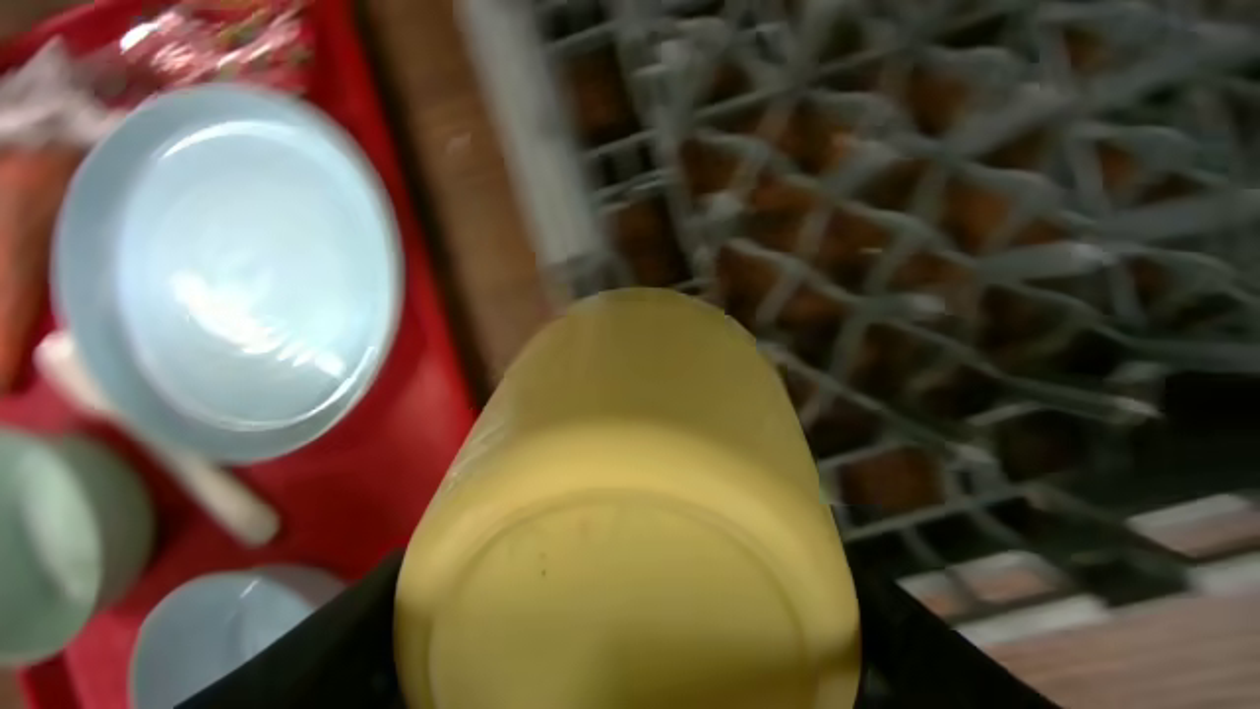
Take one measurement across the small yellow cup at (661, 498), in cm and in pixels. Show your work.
Physical size ≈ 4.6 cm
Edge pixels: (434, 498), (818, 498)
Size in pixels = 818 − 434 = 384 px
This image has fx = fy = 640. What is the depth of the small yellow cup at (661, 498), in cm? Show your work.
Distance = focal length × physical size ÷ size in pixels = 640 × 4.6 ÷ 384 = 7.7 cm
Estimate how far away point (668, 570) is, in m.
0.071
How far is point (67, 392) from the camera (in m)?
0.351
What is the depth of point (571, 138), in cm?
24.6
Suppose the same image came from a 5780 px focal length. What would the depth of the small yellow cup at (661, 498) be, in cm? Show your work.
Distance = focal length × physical size ÷ size in pixels = 5780 × 4.6 ÷ 384 = 69.2 cm
